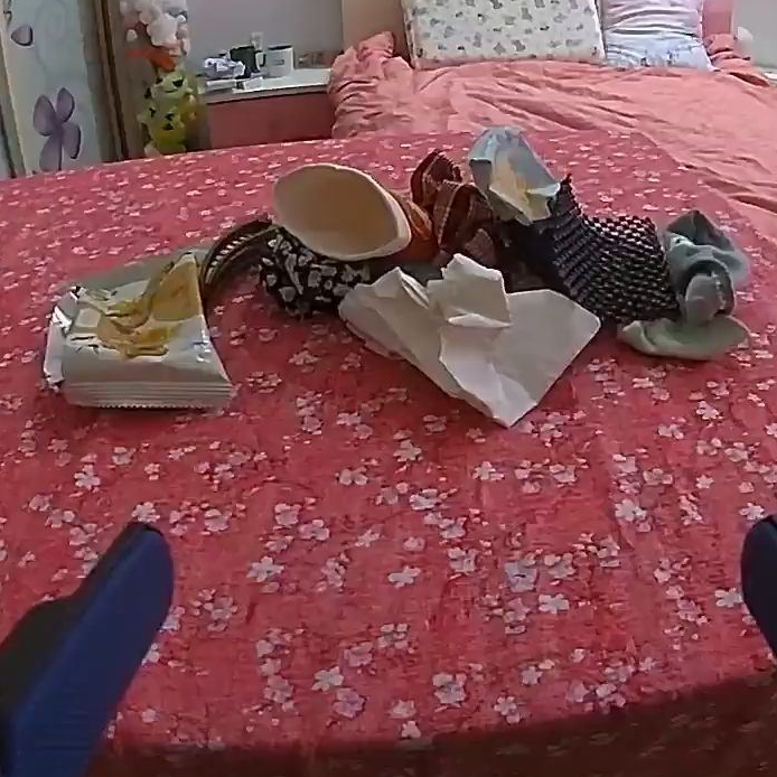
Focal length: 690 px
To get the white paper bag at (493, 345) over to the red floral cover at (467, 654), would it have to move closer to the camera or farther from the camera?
closer
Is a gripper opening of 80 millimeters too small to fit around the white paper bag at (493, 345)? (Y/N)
N
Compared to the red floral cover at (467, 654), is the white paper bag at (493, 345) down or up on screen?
up
